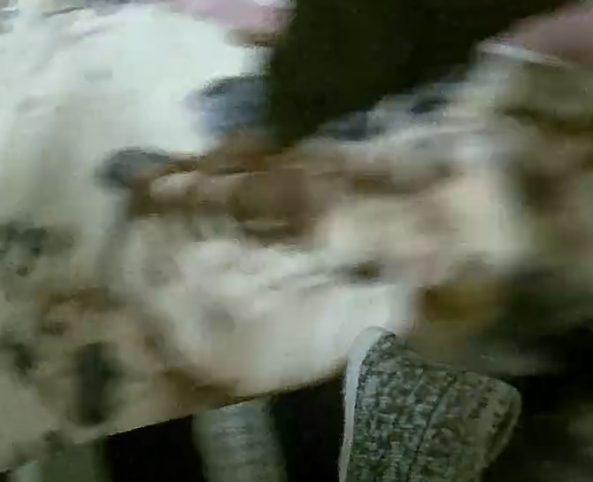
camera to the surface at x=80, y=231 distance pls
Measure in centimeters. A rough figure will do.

The surface at x=80, y=231 has a depth from the camera of 28 cm.

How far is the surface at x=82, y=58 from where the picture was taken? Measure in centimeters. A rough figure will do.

By my estimate, the surface at x=82, y=58 is 34 cm from the camera.

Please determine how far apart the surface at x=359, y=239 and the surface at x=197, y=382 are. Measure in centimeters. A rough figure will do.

The Euclidean distance from the surface at x=359, y=239 to the surface at x=197, y=382 measures 9 cm.

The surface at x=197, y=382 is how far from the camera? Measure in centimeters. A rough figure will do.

The range from the camera to the surface at x=197, y=382 is 20 cm.

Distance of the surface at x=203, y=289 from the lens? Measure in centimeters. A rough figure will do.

Along the camera's viewing axis, the surface at x=203, y=289 is 21 cm out.

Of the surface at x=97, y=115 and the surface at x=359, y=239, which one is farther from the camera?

Between the surface at x=97, y=115 and the surface at x=359, y=239, the one that lies farther from the camera is the surface at x=97, y=115.

